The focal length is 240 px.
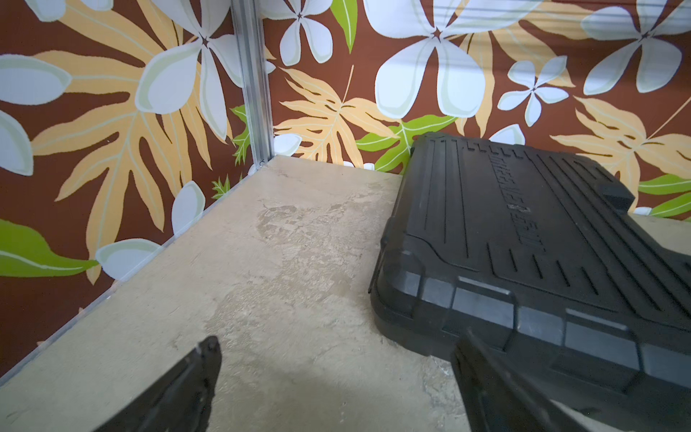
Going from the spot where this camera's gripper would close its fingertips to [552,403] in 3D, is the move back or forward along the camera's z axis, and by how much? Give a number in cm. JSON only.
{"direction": "back", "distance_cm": 3.3}

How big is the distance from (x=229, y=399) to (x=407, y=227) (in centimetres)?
18.4

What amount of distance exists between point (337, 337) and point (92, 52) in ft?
1.122

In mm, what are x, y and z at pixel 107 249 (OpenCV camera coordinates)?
(-268, 39, 274)

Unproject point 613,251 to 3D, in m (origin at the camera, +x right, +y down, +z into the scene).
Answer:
(0.229, 0.031, 0.204)

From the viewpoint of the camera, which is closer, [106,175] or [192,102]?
[106,175]

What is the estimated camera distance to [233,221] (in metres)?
0.333

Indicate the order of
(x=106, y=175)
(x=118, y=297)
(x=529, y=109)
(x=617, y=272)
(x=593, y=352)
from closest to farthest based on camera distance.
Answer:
(x=593, y=352)
(x=617, y=272)
(x=118, y=297)
(x=106, y=175)
(x=529, y=109)

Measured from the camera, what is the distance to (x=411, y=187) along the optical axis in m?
0.277

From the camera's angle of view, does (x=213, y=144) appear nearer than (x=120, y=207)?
No

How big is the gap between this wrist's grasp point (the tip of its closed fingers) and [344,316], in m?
0.141

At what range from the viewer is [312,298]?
0.244 m

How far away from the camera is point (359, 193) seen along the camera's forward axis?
0.406 metres

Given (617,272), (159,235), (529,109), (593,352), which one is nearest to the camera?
(593,352)

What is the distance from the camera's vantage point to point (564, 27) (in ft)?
1.130

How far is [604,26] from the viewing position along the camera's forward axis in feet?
1.098

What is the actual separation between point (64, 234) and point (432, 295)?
34.1 centimetres

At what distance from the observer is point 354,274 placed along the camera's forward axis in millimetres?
270

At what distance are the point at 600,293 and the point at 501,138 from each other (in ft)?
1.102

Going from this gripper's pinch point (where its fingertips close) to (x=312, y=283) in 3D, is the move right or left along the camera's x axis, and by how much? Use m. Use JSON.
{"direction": "left", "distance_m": 0.033}

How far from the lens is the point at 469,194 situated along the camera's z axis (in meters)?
0.269

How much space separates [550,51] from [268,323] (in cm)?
51.5

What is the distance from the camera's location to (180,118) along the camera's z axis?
0.339 m

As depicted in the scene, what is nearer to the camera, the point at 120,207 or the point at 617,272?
the point at 617,272

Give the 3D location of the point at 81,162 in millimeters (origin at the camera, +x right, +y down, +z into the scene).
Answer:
(-258, -46, 239)

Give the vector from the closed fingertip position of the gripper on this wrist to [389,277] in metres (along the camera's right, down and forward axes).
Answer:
(0.034, -0.005, 0.084)

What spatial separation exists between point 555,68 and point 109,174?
612mm
